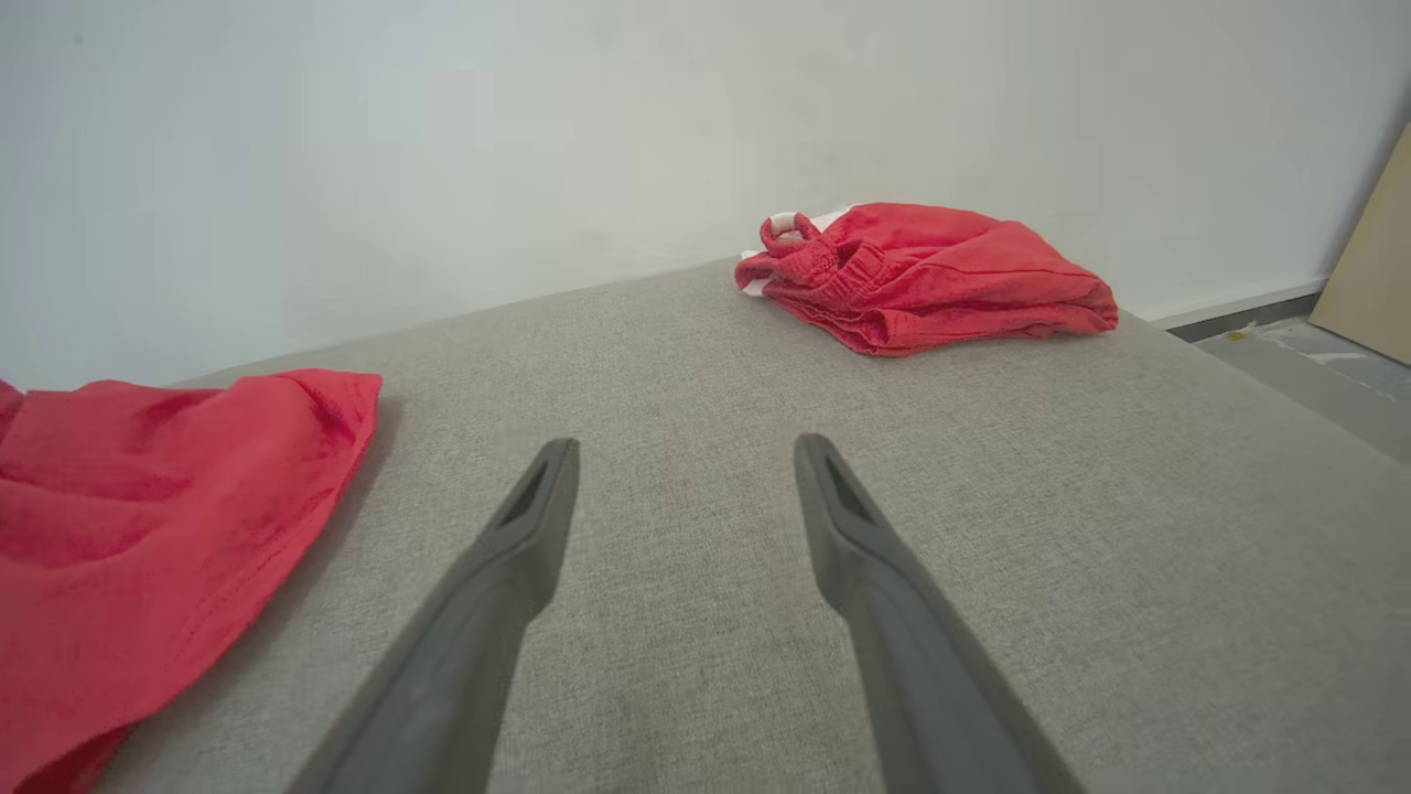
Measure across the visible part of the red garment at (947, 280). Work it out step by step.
True size: about 19.7 cm
Opposite edges: (736, 280), (1101, 280)
Size in pixels = 1101 - 736 = 365 px
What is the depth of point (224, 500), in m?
0.195
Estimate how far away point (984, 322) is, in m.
0.269
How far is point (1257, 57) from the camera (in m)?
0.587
